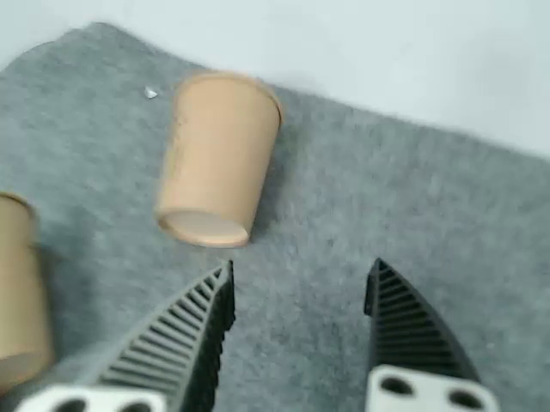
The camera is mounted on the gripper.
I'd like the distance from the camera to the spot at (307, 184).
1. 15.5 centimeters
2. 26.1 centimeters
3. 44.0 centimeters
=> 2
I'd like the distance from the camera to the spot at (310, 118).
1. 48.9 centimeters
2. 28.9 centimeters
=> 2
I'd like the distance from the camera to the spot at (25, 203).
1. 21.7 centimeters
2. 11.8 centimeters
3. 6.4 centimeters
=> 1
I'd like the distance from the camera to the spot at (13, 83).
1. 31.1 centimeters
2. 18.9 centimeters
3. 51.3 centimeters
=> 1
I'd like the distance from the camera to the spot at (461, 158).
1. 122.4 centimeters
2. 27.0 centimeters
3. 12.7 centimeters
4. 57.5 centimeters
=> 2
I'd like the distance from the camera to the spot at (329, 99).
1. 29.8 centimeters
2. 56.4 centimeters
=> 1
